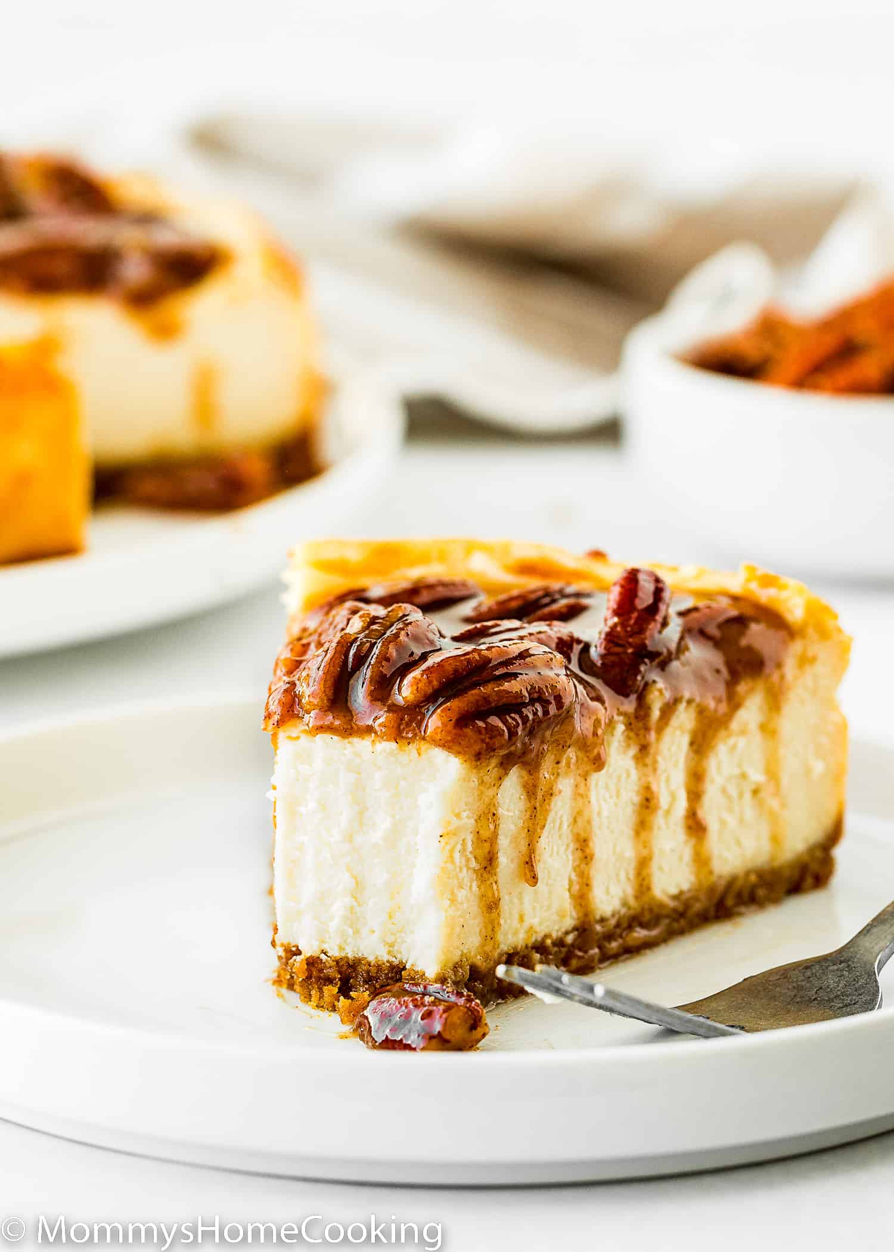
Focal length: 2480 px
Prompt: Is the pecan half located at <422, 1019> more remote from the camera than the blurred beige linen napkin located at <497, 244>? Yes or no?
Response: No

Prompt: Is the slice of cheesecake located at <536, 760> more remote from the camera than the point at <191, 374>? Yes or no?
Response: No

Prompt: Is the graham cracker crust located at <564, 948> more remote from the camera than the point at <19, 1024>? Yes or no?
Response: Yes

